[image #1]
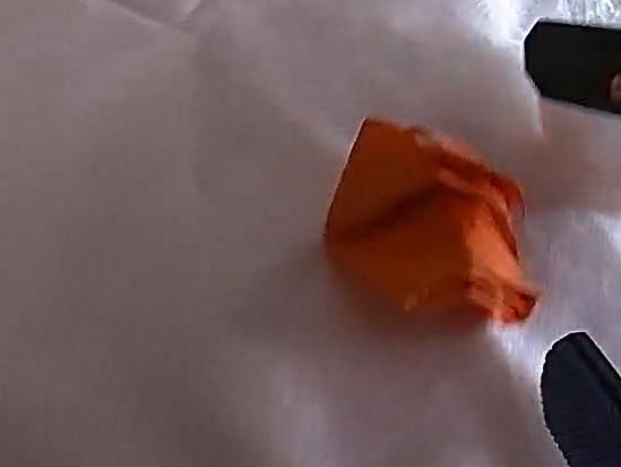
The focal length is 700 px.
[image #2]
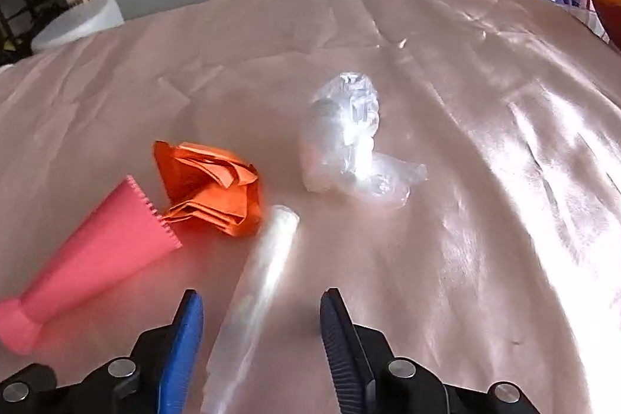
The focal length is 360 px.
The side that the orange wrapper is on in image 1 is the right.
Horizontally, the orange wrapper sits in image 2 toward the left.
